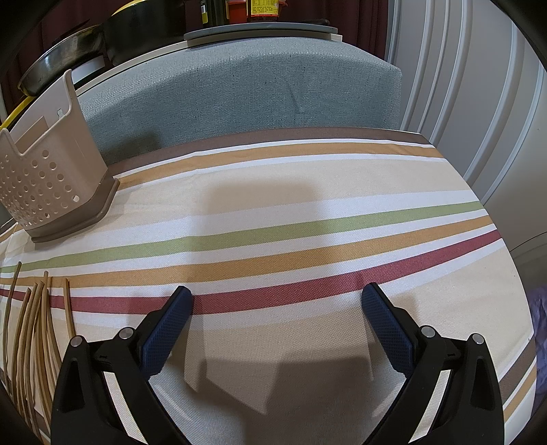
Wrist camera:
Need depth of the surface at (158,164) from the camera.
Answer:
roughly 0.194 meters
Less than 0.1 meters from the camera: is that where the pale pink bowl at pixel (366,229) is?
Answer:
can't see any pale pink bowl
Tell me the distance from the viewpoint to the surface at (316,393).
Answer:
roughly 0.082 meters
